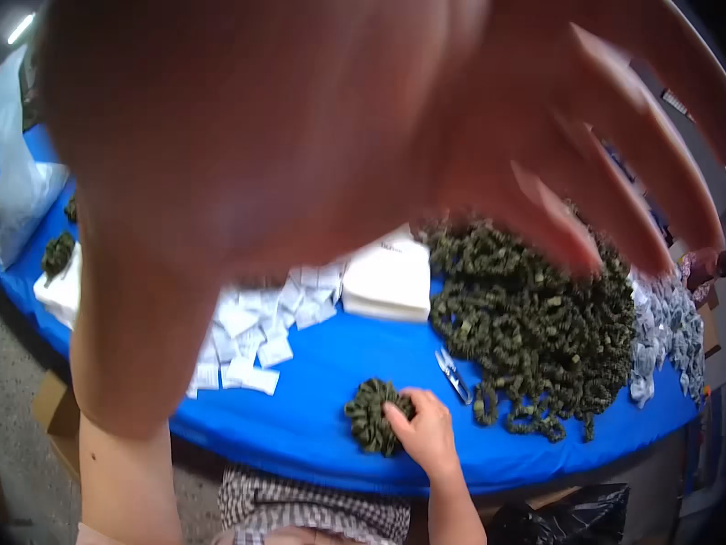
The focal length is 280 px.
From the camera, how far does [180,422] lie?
0.961 ft

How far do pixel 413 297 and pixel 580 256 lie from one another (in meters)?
0.350

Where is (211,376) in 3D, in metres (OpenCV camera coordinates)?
(-0.208, 0.144, 0.325)

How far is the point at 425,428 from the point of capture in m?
0.297

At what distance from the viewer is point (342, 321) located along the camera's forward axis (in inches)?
17.07

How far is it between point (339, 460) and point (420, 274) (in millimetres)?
320

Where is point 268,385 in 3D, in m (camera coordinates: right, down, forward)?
(-0.129, 0.154, 0.345)

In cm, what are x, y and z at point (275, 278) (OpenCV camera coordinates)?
(-12.6, 0.9, 38.8)

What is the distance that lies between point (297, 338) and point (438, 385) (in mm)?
230

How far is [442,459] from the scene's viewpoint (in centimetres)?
27.5

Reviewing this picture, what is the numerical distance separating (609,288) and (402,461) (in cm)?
51.0

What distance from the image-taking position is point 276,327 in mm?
396

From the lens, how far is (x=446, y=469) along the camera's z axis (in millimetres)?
269

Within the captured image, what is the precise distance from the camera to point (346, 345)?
0.411 meters

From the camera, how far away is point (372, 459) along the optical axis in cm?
32.1

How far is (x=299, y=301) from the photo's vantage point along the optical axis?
0.415 metres

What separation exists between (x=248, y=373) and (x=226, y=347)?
0.047 meters

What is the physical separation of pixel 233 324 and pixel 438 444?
1.038 ft
